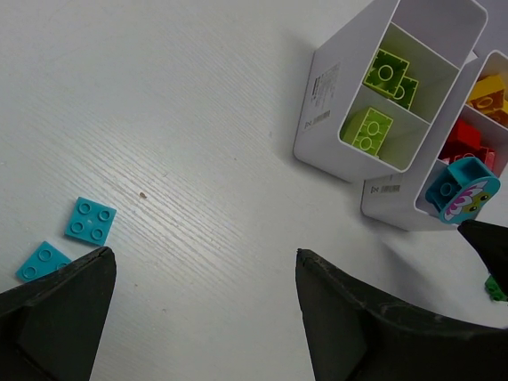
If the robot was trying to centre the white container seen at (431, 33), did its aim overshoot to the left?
yes
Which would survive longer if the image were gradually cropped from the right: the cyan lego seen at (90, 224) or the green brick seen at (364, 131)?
the cyan lego
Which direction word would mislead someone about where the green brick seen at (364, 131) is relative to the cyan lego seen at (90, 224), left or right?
left
